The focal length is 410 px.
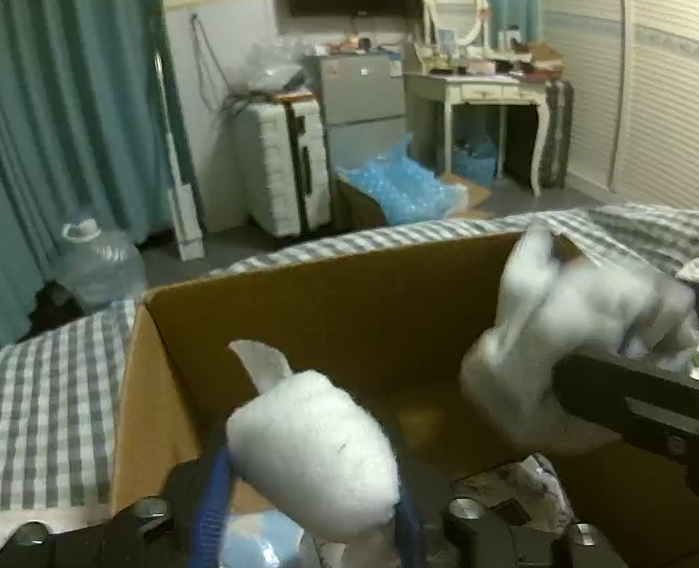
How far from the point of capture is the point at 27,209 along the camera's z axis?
140.5 centimetres

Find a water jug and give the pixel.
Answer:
(99, 265)

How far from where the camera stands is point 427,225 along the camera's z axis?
0.433m

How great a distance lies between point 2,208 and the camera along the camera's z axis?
4.113ft

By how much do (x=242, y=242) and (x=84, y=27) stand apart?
1.259 meters

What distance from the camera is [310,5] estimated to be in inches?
60.63

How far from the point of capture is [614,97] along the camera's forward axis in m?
1.806

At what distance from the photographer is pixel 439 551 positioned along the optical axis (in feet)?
0.205

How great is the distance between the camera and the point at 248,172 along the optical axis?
1.707 metres

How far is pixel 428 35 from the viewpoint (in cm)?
179.1

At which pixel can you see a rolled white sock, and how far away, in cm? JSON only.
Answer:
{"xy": [312, 452], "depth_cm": 8.3}

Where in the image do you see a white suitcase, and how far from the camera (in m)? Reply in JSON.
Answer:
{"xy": [286, 172], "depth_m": 1.535}

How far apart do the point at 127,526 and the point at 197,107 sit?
6.180 feet

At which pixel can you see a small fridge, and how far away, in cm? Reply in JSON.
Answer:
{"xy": [366, 105], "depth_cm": 155.9}

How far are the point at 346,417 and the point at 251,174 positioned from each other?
170.9 centimetres

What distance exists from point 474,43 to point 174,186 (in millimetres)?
1713

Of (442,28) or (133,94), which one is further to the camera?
(442,28)

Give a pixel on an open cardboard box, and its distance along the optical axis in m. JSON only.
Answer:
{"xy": [306, 305], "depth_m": 0.189}

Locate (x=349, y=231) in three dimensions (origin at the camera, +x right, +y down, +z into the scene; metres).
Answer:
(0.002, -0.211, 1.654)

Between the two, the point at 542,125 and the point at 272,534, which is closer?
the point at 272,534

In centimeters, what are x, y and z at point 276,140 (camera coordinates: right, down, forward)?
(-25.9, -53.3, 144.7)

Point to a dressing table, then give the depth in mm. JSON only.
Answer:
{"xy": [479, 91], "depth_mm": 1700}

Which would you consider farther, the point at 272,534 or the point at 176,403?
the point at 176,403
